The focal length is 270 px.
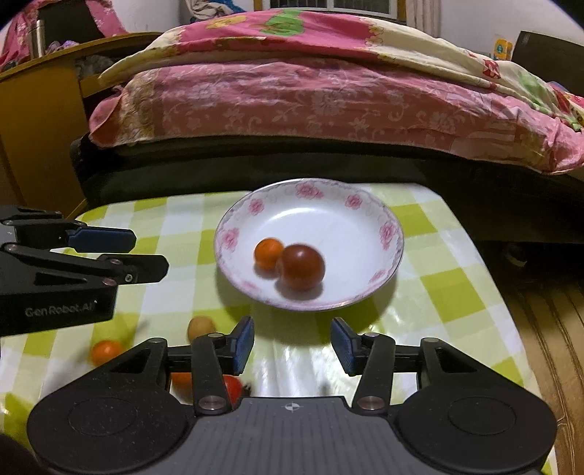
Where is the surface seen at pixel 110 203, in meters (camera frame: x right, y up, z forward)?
(-0.302, 0.090, 0.366)

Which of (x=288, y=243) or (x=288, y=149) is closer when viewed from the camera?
(x=288, y=243)

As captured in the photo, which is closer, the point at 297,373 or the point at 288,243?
the point at 297,373

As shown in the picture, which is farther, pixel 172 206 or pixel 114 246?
pixel 172 206

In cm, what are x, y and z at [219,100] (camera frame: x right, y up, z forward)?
(-9.4, 20.0, 29.3)

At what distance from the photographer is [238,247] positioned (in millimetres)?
267

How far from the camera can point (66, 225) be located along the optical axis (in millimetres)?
135

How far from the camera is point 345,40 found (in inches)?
11.98

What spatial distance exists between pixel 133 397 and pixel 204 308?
0.19 metres

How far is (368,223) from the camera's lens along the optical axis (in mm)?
283

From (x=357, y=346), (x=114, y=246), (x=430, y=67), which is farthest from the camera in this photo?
(x=430, y=67)

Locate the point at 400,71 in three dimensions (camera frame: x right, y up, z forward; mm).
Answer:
(147, 255, 285)

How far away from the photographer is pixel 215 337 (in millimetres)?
100

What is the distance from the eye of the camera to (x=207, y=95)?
0.29m

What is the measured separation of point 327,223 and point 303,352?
14.9 cm

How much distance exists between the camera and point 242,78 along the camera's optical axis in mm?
289

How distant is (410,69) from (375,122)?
108mm

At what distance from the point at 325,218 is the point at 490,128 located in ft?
0.96

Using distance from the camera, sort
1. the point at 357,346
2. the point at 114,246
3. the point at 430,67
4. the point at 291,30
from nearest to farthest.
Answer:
the point at 357,346, the point at 114,246, the point at 430,67, the point at 291,30

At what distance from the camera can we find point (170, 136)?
324 millimetres

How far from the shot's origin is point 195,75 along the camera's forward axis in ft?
0.94

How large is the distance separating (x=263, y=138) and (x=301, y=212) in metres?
0.12

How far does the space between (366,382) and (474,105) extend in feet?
1.32
